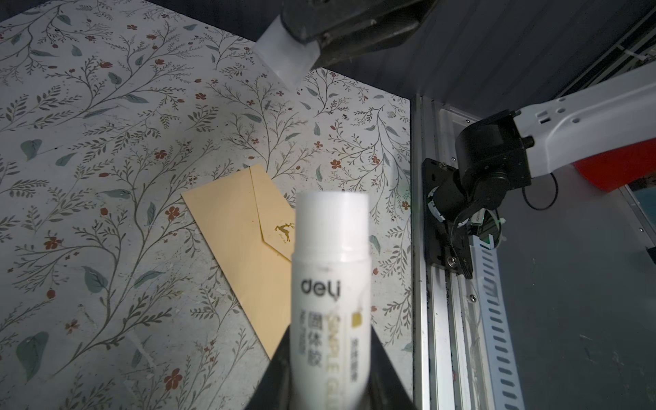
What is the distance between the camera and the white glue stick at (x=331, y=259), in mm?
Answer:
61 millimetres
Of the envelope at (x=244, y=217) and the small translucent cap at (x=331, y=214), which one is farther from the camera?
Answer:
The envelope
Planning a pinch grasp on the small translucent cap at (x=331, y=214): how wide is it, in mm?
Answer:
21 millimetres
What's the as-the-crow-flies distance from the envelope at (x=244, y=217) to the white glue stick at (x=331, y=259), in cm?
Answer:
25.6 centimetres
